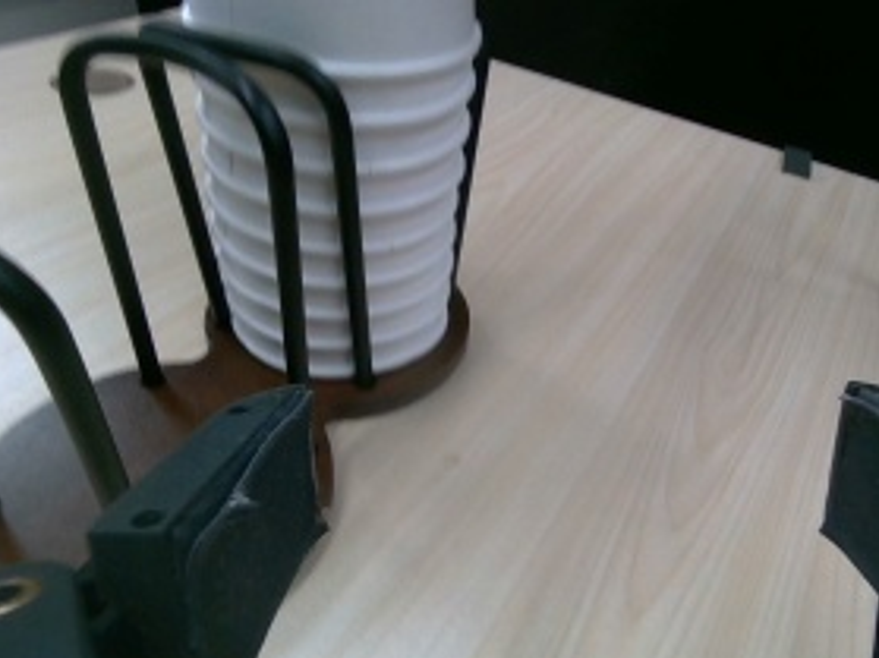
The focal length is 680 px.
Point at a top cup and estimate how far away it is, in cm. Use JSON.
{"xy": [398, 33], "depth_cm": 18.1}
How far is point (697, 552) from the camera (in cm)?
23.2
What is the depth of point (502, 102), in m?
0.506
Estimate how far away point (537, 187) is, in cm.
41.3
